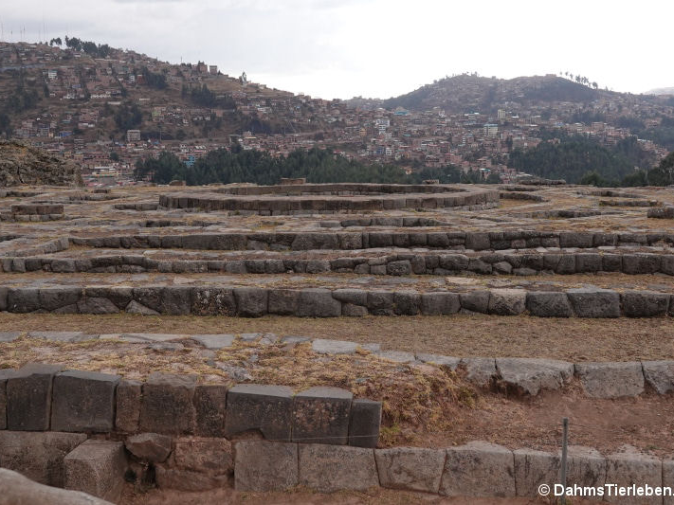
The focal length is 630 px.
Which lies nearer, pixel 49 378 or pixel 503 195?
pixel 49 378

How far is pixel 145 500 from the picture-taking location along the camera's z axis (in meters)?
5.10

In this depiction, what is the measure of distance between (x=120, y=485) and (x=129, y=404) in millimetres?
656

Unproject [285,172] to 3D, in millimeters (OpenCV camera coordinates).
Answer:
(-4541, -7060, 55382)

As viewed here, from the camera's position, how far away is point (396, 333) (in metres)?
7.60

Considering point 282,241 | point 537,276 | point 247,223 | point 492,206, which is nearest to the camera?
point 537,276

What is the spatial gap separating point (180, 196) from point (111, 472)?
15.4 metres

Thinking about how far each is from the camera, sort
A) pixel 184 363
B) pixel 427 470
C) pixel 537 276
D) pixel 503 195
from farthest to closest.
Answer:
pixel 503 195
pixel 537 276
pixel 184 363
pixel 427 470

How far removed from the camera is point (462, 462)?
498cm

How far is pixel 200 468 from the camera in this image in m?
5.19

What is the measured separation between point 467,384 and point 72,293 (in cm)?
566

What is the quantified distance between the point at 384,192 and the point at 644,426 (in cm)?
2067

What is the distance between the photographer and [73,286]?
8857 millimetres

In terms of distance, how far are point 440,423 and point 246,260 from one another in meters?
5.67

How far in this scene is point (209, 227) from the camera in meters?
14.1

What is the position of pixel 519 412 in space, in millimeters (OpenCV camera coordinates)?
(1663, 1464, 5757)

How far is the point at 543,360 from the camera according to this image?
20.7 ft

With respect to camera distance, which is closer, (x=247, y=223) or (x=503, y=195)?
(x=247, y=223)

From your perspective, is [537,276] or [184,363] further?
[537,276]

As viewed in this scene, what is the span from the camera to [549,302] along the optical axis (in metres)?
8.31

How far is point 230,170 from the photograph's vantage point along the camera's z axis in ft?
189

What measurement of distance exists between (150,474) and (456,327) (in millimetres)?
4066

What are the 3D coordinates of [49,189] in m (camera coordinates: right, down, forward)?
(-13.41, -2.97, 28.93)
